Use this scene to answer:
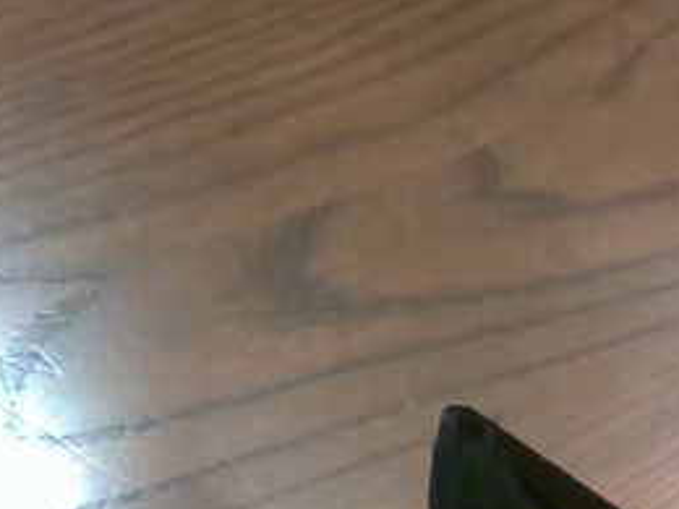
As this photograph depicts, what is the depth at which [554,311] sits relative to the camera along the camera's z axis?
31.7cm

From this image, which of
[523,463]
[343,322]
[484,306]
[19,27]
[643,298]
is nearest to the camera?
[523,463]

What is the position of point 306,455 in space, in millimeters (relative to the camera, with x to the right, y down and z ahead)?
(-12, 66, 290)

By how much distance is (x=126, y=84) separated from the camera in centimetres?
23.3

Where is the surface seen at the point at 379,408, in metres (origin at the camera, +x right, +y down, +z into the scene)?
(0.012, 0.050, 0.297)

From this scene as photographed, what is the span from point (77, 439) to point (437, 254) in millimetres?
129

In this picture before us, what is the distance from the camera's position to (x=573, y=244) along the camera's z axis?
1.026 ft

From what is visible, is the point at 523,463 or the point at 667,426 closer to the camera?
the point at 523,463

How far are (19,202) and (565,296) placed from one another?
7.43 inches

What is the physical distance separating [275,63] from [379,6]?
3.7 cm

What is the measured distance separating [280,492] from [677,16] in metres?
0.205

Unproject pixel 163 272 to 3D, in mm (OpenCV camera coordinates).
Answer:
(-53, 6, 252)

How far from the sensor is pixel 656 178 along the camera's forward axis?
320 millimetres

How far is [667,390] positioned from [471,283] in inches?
3.75

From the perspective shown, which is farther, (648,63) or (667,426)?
(667,426)

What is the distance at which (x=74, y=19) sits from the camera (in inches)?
8.72

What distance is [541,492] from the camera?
0.265 ft

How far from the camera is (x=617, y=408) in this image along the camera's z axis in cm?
34.0

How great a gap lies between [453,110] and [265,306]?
0.086 m

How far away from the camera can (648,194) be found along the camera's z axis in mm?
320

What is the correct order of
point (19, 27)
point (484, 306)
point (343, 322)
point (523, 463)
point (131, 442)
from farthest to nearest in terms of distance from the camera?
point (484, 306) → point (343, 322) → point (131, 442) → point (19, 27) → point (523, 463)

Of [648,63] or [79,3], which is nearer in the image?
[79,3]

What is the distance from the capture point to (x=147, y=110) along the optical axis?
0.237 metres
